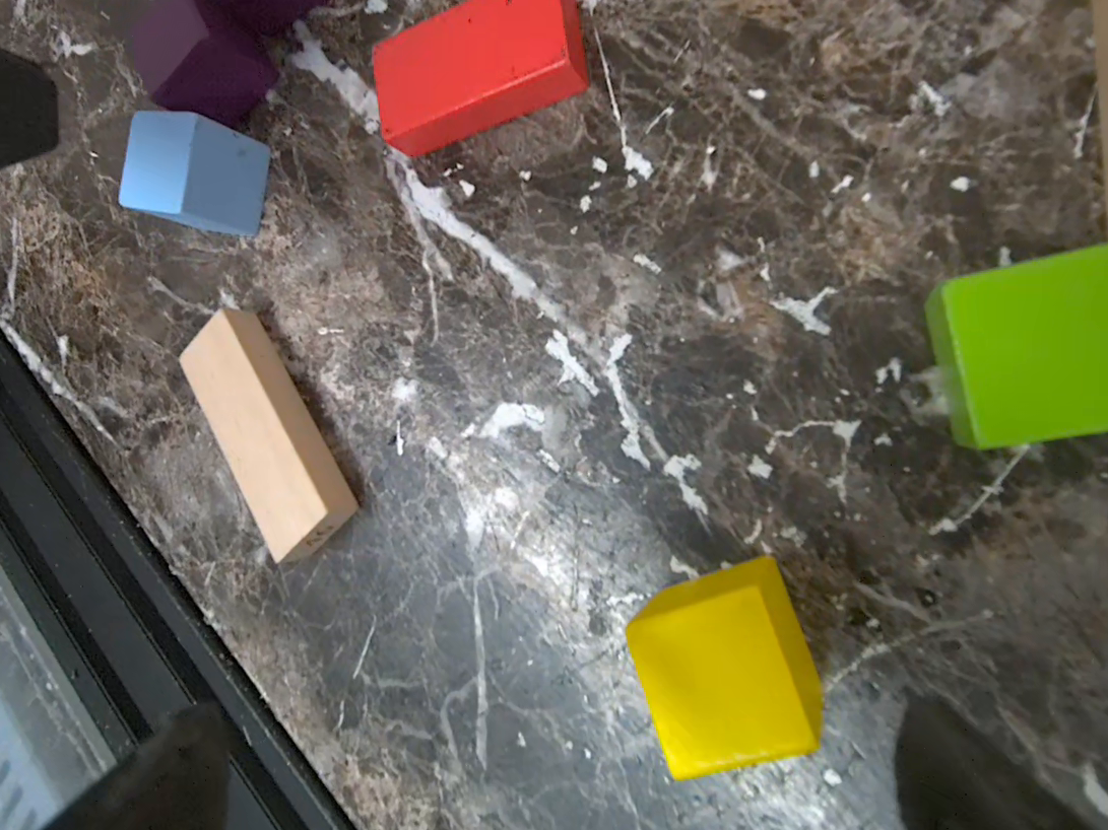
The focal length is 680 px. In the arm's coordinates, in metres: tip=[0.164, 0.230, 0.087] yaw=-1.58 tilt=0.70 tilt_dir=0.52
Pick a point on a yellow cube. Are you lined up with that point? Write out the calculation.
Yellow cube: at (721, 656)
Where the gripper would land if lowered straight down: (655, 644)
Gap right in the image ≈ 0.013 m
Gap up in the image ≈ 0.000 m
Image right, in the arm's axes = (cos(yaw), sin(yaw)) = (cos(-1.58), sin(-1.58)) = (-0.009, -1.000)
Image up, in the arm's axes = (-sin(yaw), cos(yaw)) = (1.000, -0.009)
Move = gap right × image right + gap up × image up = 0.013 × (-0.009, -1.000) + 0.000 × (1.000, -0.009) = (0.000, -0.013) m
Goal = tip + move = (0.164, 0.230) + (0.000, -0.013) = (0.164, 0.217) m
Length of the move = √(0.000² + (-0.013)²) = 0.013 m
Lined up (within 0.02 m)? 0.013 < 0.02, so yes
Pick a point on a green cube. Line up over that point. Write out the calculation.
Green cube: at (1046, 336)
Where the gripper would land if lowered straight down: (655, 644)
Gap right in the image ≈ 0.070 m
Gap up in the image ≈ 0.057 m
Image right, in the arm's axes = (cos(yaw), sin(yaw)) = (cos(-1.58), sin(-1.58)) = (-0.009, -1.000)
Image up, in the arm's axes = (-sin(yaw), cos(yaw)) = (1.000, -0.009)
Move = gap right × image right + gap up × image up = 0.070 × (-0.009, -1.000) + 0.057 × (1.000, -0.009) = (0.056, -0.071) m
Goal = tip + move = (0.164, 0.230) + (0.056, -0.071) = (0.220, 0.159) m
Length of the move = √(0.056² + (-0.071)²) = 0.090 m
Lined up before moving (within 0.02 m)? 0.090 ≥ 0.02, so no
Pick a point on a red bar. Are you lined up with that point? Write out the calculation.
Red bar: at (492, 61)
Where the gripper would land if lowered straight down: (655, 644)
Gap right in the image ≈ -0.047 m
Gap up in the image ≈ 0.135 m
Image right, in the arm's axes = (cos(yaw), sin(yaw)) = (cos(-1.58), sin(-1.58)) = (-0.009, -1.000)
Image up, in the arm's axes = (-sin(yaw), cos(yaw)) = (1.000, -0.009)
Move = gap right × image right + gap up × image up = -0.047 × (-0.009, -1.000) + 0.135 × (1.000, -0.009) = (0.135, 0.046) m
Goal = tip + move = (0.164, 0.230) + (0.135, 0.046) = (0.299, 0.276) m
Length of the move = √(0.135² + 0.046²) = 0.143 m
Lined up (within 0.02 m)? 0.143 ≥ 0.02, so no
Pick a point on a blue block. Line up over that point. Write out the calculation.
Blue block: at (193, 166)
Where the gripper would land if lowered straight down: (655, 644)
Gap right in the image ≈ -0.144 m
Gap up in the image ≈ 0.117 m
Image right, in the arm's axes = (cos(yaw), sin(yaw)) = (cos(-1.58), sin(-1.58)) = (-0.009, -1.000)
Image up, in the arm's axes = (-sin(yaw), cos(yaw)) = (1.000, -0.009)
Move = gap right × image right + gap up × image up = -0.144 × (-0.009, -1.000) + 0.117 × (1.000, -0.009) = (0.118, 0.143) m
Goal = tip + move = (0.164, 0.230) + (0.118, 0.143) = (0.282, 0.373) m
Length of the move = √(0.118² + 0.143²) = 0.185 m
Lined up before moving (within 0.02 m)? 0.185 ≥ 0.02, so no
